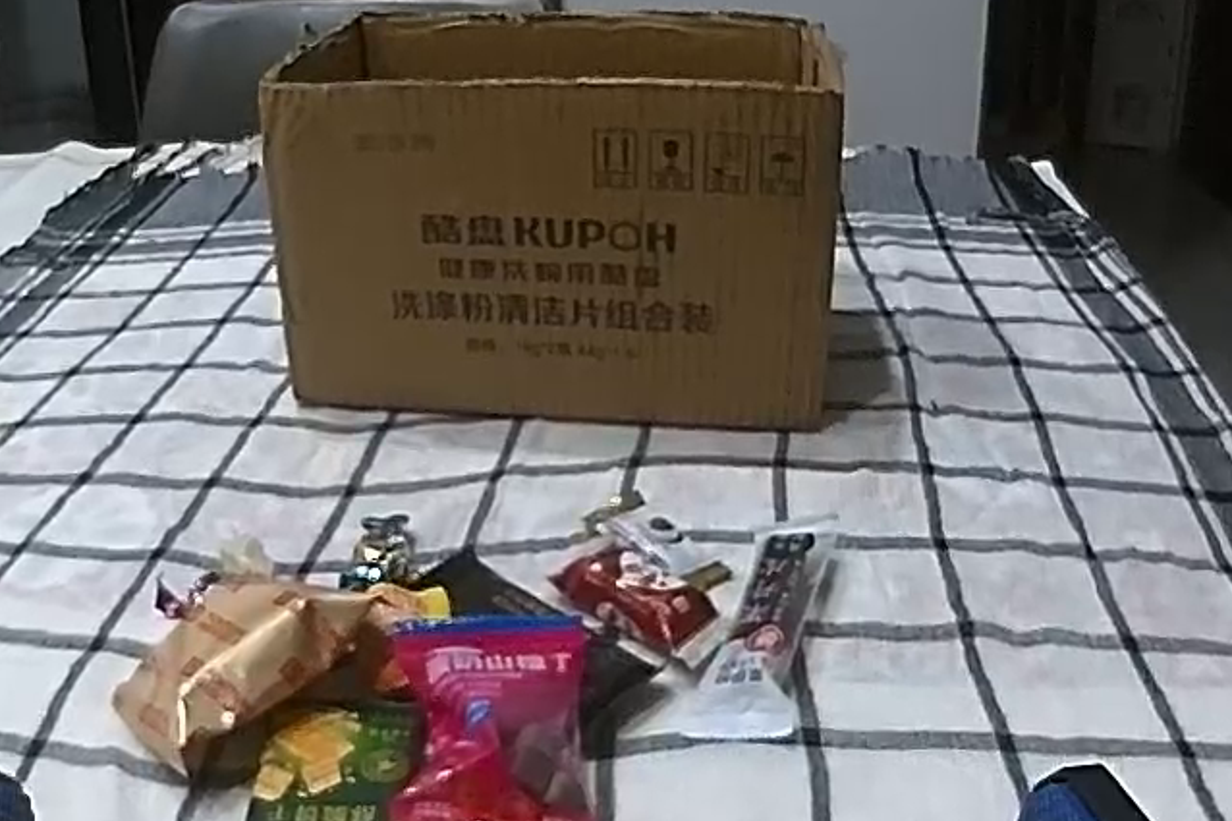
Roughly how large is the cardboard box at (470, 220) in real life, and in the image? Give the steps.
Real span ≈ 23.0 cm
Edges: (273, 220), (835, 220)
Span in the image = 835 - 273 = 562 px
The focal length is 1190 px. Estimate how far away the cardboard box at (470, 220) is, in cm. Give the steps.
Depth = focal length * real span / span in the image = 1190 * 23.0 / 562 = 48.7 cm
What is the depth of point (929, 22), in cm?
152.1
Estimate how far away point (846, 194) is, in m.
0.779
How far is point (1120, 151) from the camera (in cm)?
334.8
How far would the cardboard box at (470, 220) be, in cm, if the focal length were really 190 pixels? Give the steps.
Depth = focal length * real span / span in the image = 190 * 23.0 / 562 = 7.8 cm
